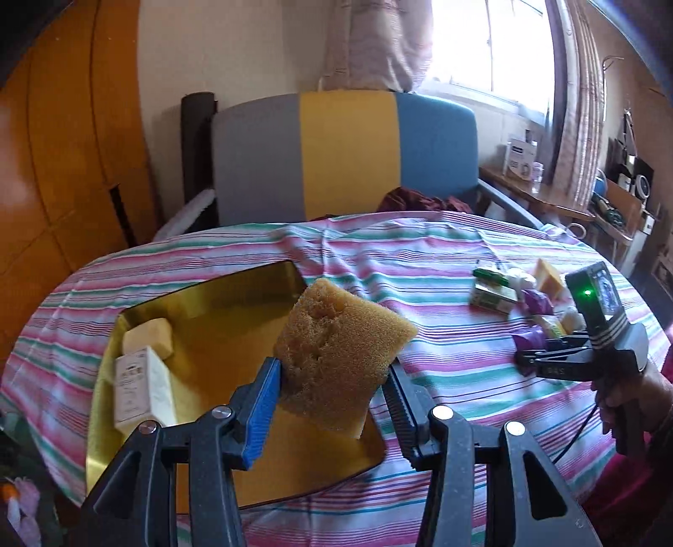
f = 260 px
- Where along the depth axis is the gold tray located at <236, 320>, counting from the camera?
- ~0.332 metres
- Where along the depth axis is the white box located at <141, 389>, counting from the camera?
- ~0.190 metres
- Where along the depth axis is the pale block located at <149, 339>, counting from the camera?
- ~0.265 metres
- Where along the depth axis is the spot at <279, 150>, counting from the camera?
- ~0.868 metres
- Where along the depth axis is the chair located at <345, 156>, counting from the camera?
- ~0.877 metres
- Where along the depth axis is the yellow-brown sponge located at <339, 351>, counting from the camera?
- ~0.106 metres
